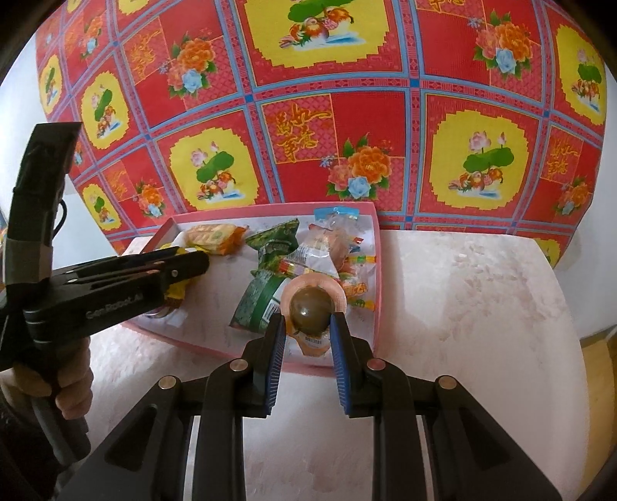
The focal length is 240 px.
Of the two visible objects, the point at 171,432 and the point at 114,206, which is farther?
the point at 114,206

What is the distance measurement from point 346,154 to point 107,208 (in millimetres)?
421

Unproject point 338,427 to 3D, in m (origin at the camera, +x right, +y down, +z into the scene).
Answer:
(0.019, 0.111, 0.126)

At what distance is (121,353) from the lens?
0.184 m

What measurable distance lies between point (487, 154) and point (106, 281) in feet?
1.014

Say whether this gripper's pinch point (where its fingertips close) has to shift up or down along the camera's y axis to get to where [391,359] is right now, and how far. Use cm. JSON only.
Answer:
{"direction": "down", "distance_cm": 3.7}

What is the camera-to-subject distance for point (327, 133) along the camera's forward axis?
0.198 meters

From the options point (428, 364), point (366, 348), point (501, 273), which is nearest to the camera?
point (366, 348)

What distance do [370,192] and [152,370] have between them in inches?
11.09

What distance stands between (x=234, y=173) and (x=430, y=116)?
21.1 centimetres

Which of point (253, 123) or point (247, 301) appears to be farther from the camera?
point (253, 123)

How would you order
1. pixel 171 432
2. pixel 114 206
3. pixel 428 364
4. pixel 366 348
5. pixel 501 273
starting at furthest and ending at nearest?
pixel 114 206, pixel 501 273, pixel 428 364, pixel 366 348, pixel 171 432

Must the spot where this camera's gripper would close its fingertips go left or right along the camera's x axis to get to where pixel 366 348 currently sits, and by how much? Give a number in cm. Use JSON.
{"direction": "right", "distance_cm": 2.3}

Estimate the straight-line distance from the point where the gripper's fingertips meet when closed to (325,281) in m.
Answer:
0.026

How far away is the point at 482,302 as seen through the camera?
0.163 m

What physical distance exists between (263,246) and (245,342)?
85mm

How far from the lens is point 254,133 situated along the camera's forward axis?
20.8 centimetres

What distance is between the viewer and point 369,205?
9.35 inches

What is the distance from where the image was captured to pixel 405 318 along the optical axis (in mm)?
176

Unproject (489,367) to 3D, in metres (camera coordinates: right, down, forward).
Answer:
(0.134, 0.082, 0.124)

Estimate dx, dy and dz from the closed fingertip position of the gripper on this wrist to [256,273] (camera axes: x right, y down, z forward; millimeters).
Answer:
(-41, -25, 46)

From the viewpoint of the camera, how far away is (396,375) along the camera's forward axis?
0.073 meters

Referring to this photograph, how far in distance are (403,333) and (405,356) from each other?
0.76 inches

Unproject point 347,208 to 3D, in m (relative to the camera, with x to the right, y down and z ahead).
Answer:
(0.039, -0.050, 0.234)

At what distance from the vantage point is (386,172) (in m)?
0.215

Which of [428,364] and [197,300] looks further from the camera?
[197,300]

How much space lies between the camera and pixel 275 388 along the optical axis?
0.277 ft
